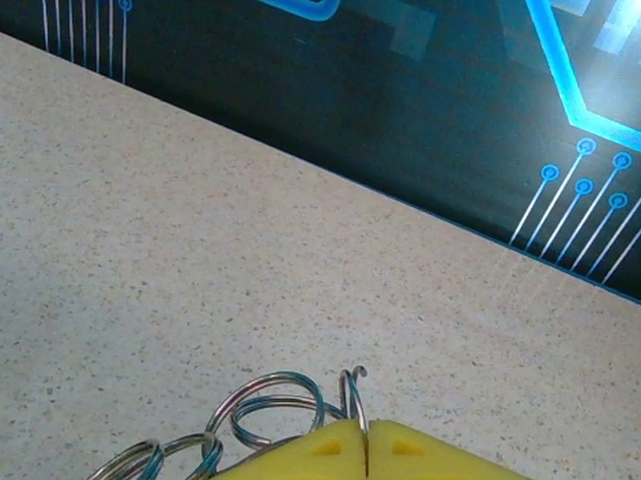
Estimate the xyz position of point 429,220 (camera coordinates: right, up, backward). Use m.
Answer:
(0.117, 0.020, -0.566)

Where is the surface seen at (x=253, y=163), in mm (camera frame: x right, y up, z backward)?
(-70, 81, -576)

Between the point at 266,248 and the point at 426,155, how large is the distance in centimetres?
21.2

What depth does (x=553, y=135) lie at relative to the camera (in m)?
0.509

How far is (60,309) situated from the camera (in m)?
0.380

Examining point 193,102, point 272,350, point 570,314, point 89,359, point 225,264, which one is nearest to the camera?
point 89,359

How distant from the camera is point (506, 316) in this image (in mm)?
476

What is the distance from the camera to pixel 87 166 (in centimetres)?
51.0

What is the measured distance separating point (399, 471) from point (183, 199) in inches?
18.06

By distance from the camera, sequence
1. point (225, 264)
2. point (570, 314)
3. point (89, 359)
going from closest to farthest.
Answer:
point (89, 359) → point (225, 264) → point (570, 314)

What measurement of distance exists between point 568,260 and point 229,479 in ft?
1.877

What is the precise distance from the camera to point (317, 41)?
55.3 cm

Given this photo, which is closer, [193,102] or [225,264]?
[225,264]

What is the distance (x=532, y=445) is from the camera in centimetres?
37.1

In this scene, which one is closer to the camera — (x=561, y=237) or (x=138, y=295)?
(x=138, y=295)

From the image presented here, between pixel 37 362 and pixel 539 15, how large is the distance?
48.0 centimetres

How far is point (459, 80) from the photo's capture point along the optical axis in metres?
0.518

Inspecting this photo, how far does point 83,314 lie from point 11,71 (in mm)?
375

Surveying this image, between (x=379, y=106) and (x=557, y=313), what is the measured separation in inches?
10.89

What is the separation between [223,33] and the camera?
0.587 meters

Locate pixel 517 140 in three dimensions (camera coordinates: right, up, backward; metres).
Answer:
(0.199, 0.100, -0.525)

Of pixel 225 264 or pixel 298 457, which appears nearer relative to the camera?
pixel 298 457

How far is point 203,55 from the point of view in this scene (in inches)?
24.01
